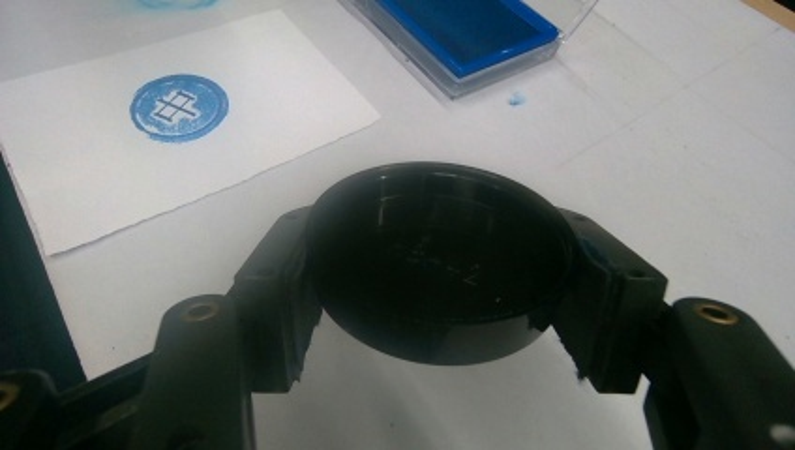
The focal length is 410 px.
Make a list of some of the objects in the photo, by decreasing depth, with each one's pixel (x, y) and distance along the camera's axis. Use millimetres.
- blue ink pad: [467, 38], 229 mm
- blue ink pad: [171, 107], 191 mm
- white paper sheet: [74, 150], 172 mm

